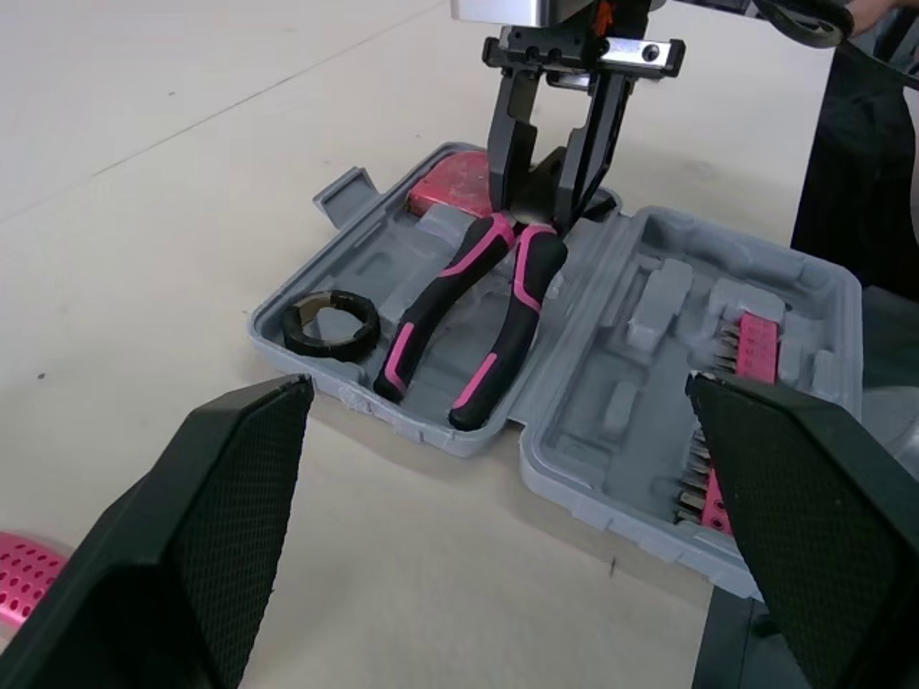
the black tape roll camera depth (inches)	10
